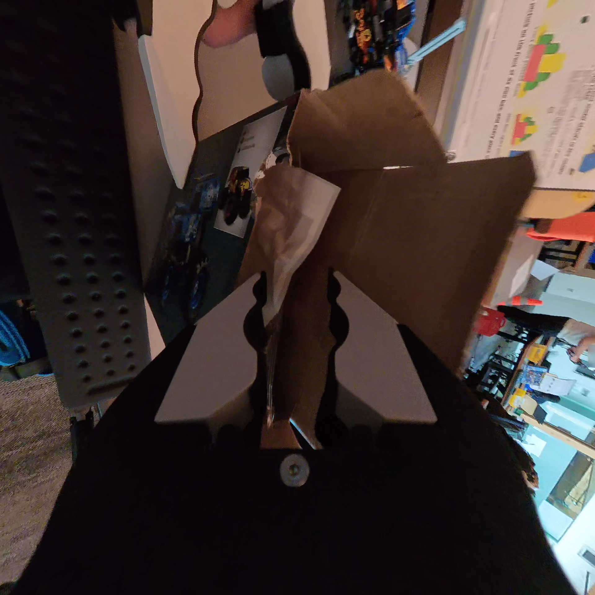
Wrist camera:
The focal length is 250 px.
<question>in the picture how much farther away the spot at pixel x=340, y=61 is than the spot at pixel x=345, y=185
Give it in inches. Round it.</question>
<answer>9 inches</answer>
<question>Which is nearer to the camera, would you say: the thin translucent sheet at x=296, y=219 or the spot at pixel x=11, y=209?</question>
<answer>The thin translucent sheet at x=296, y=219</answer>
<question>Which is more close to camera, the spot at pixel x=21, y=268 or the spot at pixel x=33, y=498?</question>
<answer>The spot at pixel x=21, y=268</answer>
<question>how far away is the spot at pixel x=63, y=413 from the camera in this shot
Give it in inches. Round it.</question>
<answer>38 inches</answer>
